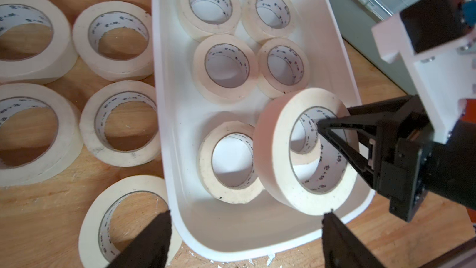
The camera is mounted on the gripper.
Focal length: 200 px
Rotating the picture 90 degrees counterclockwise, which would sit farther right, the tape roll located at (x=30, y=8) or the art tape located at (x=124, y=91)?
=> the art tape
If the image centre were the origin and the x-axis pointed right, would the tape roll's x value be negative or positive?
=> negative
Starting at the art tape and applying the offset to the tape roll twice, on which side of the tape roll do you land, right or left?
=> left
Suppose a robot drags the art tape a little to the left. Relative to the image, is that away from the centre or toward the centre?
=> away from the centre
